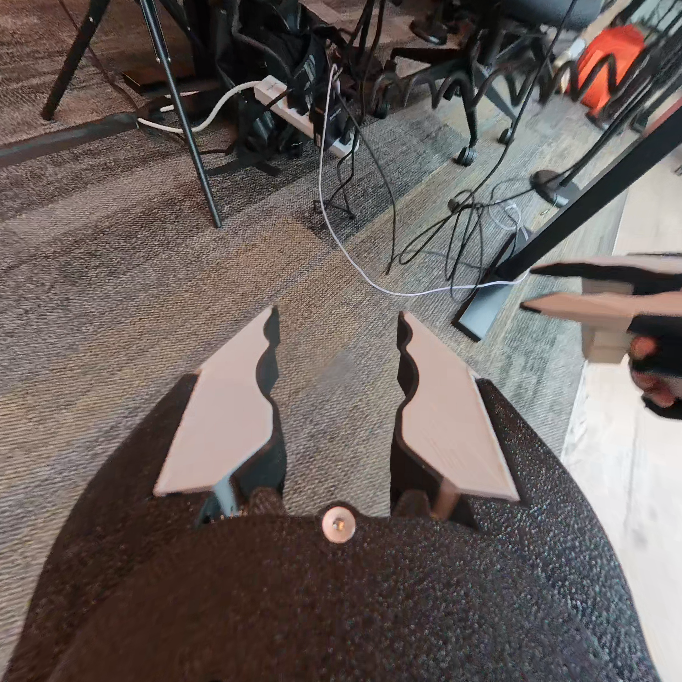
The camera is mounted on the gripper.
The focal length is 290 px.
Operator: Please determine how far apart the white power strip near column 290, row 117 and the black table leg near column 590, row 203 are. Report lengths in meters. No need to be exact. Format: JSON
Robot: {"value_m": 0.68}
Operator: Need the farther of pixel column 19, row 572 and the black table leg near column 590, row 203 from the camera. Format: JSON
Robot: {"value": "black table leg near column 590, row 203"}
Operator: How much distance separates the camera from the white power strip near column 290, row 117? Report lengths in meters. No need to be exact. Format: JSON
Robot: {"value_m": 0.62}
